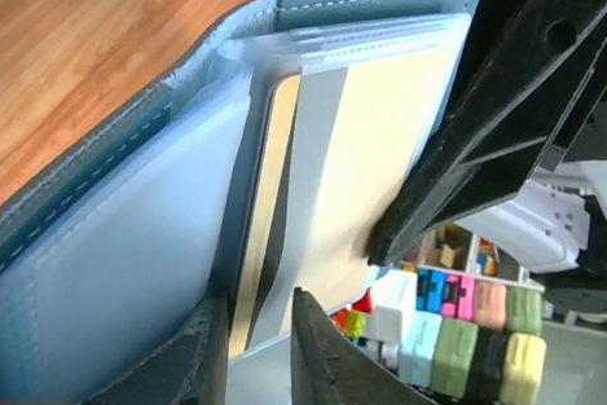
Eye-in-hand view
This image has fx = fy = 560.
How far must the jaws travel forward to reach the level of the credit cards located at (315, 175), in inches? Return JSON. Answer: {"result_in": 0.4}
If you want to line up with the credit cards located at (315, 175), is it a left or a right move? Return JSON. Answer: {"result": "right"}
